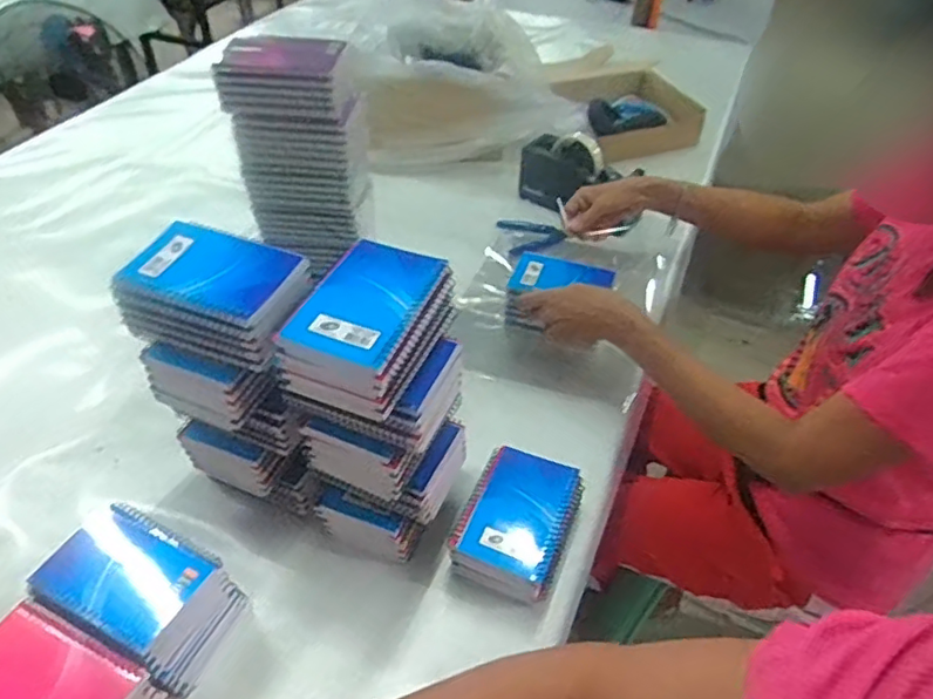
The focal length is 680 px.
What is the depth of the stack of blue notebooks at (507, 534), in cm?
66.8
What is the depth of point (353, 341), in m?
0.506
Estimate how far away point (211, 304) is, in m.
0.536
